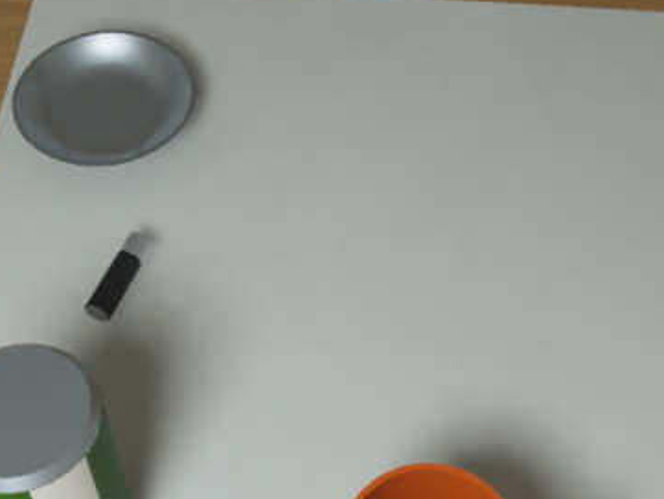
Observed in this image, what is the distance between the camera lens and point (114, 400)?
2.216ft

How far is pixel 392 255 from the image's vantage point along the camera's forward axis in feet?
2.38

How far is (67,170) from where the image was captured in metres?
0.76

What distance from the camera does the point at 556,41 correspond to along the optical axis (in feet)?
2.68
